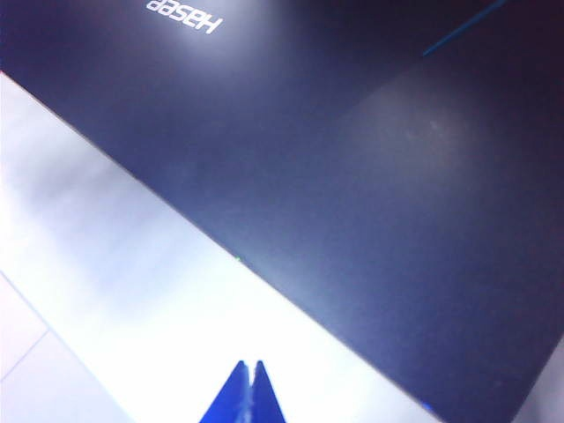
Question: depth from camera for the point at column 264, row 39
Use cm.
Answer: 17.1 cm

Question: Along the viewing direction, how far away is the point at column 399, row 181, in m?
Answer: 0.124 m

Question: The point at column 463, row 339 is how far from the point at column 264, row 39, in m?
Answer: 0.138 m

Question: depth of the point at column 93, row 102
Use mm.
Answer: 178 mm

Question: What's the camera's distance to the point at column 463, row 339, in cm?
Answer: 9.8 cm

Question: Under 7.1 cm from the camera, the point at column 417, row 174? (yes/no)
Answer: no

